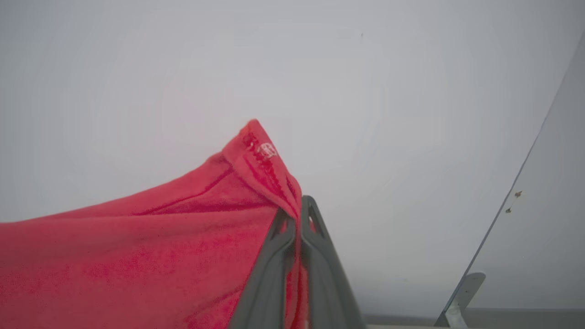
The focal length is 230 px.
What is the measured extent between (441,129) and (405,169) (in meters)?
0.072

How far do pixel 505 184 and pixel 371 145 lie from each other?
22.2 cm

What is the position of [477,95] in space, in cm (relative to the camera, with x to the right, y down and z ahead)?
(24.9, -9.2, 29.2)

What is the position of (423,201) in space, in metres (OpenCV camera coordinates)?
(0.213, 0.061, 0.360)

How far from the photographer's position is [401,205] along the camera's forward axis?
1.202ft

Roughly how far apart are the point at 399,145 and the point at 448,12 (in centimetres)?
19.1

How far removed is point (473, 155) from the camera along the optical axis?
318 millimetres

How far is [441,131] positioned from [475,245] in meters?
0.245

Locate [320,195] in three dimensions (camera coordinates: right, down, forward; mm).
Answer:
(48, 52, 368)

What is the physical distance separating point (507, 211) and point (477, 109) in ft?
0.672

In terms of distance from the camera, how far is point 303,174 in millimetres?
360

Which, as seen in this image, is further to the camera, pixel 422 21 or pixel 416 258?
pixel 416 258

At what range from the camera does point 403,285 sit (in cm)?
46.0

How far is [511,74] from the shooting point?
0.963ft

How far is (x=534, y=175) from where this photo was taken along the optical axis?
33.0cm

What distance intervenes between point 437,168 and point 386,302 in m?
0.341

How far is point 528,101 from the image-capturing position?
288 millimetres

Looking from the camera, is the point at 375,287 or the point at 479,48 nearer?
the point at 479,48

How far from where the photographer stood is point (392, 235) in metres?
0.397

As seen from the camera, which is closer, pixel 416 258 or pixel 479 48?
pixel 479 48

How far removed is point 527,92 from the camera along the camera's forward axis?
28.8cm
